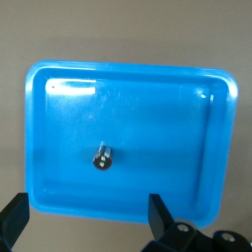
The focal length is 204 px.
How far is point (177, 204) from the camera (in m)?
0.368
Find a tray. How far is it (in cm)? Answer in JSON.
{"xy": [37, 132], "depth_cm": 35.5}
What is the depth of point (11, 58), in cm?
35.2
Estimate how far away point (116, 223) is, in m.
0.385
